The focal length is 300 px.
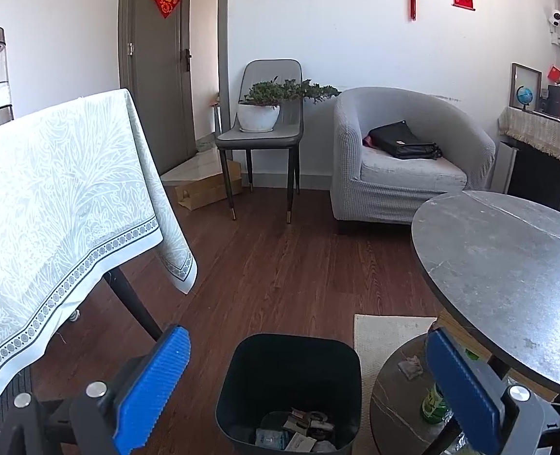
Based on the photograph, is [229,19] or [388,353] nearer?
[388,353]

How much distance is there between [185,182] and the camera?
85.83 inches

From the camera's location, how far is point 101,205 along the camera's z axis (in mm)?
417

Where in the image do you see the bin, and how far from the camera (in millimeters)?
(288, 403), 618 millimeters

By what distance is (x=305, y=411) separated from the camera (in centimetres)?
61.9

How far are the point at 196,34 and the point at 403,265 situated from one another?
2.767m

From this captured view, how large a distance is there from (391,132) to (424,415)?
4.339 feet

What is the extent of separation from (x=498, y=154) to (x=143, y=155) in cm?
185.1

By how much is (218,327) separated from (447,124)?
4.424ft

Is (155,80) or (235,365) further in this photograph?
(155,80)

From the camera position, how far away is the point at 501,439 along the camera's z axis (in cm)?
4.7

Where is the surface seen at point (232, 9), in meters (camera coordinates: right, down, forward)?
(-0.322, -1.334, 1.457)

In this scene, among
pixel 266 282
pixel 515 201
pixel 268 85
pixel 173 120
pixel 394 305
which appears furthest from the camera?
pixel 173 120

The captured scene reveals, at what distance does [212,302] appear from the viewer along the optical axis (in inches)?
39.86

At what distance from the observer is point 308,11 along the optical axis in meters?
1.395

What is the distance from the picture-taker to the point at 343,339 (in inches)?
33.01

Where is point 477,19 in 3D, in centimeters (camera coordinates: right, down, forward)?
(112.1, -127.5, 115.4)

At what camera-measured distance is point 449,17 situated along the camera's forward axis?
1207mm
